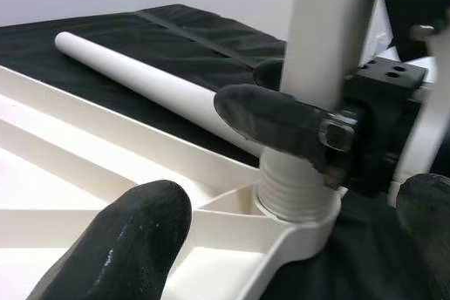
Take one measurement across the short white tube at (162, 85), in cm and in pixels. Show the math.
Physical span ≈ 2.7 cm
Edges: (155, 101), (169, 74)
Span in pixels = √((169 − 155)² + (101 − 74)²) = 30 px
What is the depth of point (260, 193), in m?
0.204
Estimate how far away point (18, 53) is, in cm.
36.2
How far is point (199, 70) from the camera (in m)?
0.384
